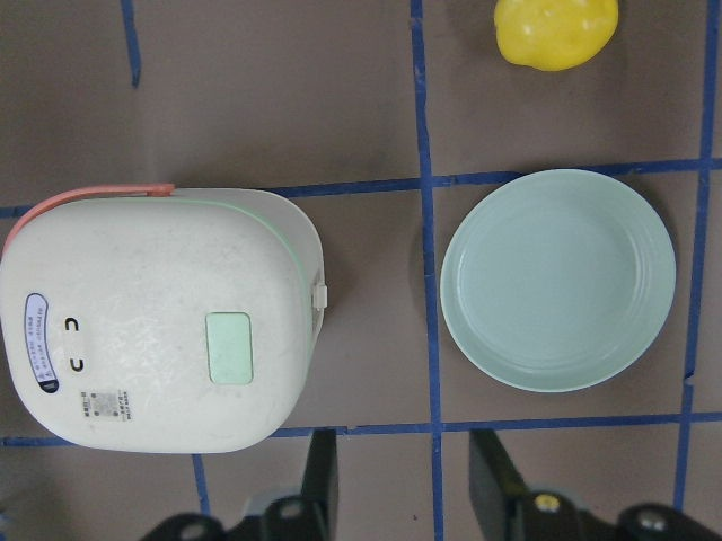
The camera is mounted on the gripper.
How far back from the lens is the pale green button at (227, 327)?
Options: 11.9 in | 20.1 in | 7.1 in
11.9 in
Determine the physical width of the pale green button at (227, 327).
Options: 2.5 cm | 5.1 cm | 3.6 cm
2.5 cm
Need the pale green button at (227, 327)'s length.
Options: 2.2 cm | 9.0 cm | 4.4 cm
4.4 cm
